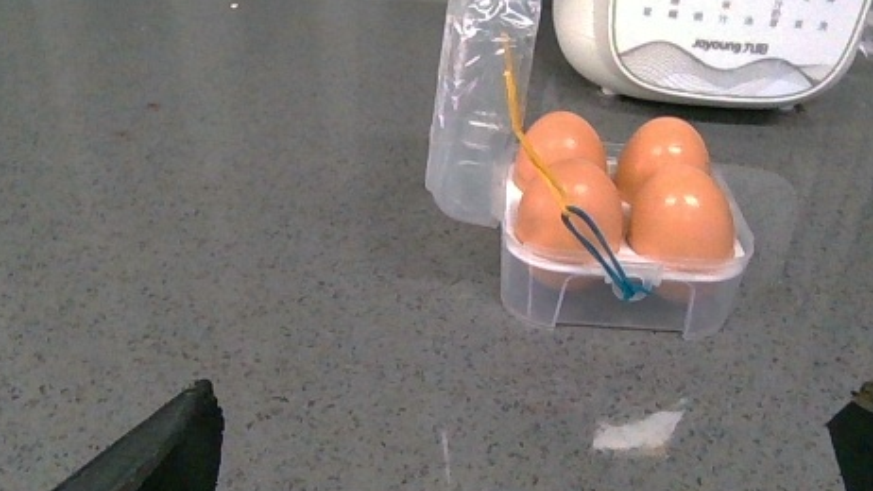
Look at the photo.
Q: Distance the end effector must still advance to come level with the top egg at [560, 136]? I need it in centimetres. Digits only.
A: 23
Q: Should the hand be moved left or right to match up with the top egg at [560, 136]?
A: right
